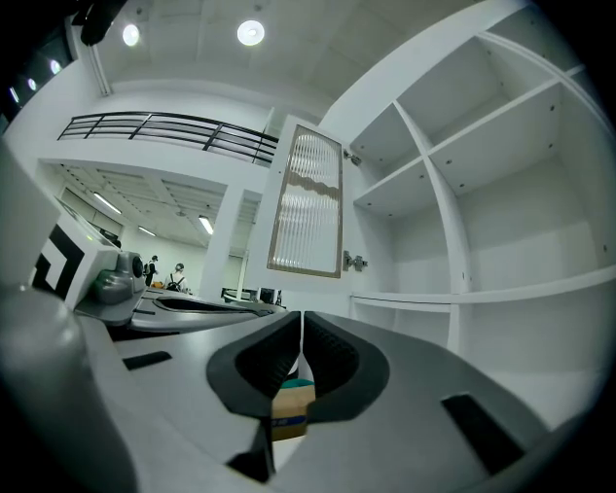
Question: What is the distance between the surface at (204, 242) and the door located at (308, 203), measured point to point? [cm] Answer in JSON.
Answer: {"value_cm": 466.2}

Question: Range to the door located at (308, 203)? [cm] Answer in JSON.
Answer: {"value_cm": 42.4}

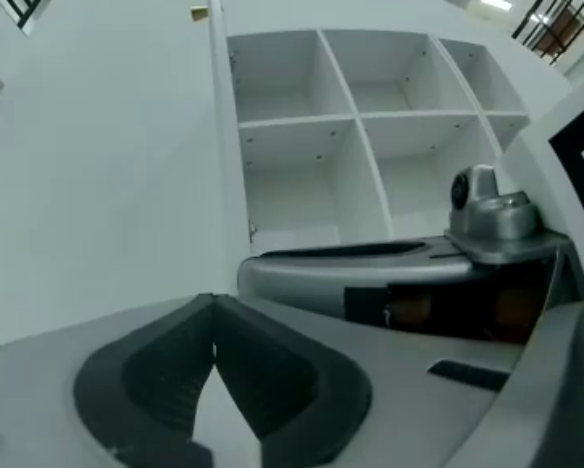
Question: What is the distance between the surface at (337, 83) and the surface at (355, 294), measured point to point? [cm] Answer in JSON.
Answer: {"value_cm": 60.1}

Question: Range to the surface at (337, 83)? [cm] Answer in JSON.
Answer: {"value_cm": 54.6}

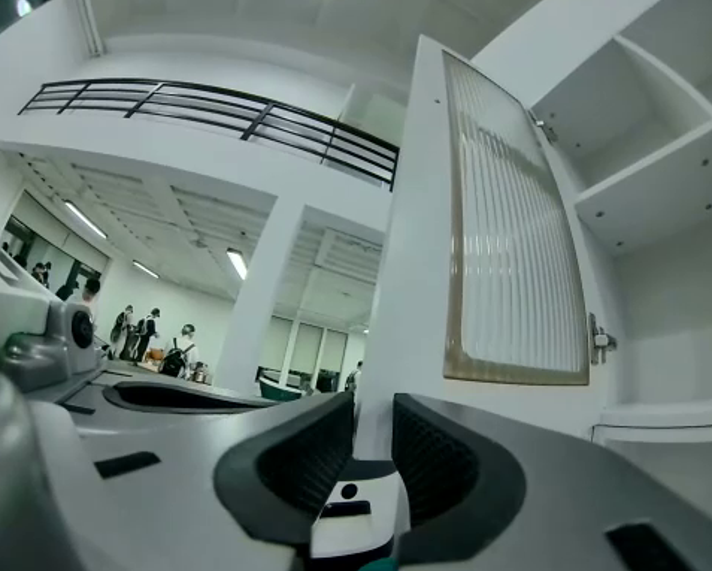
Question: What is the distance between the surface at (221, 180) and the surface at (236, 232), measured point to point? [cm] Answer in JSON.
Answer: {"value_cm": 129.5}

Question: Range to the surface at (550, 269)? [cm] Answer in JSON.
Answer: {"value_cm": 17.9}

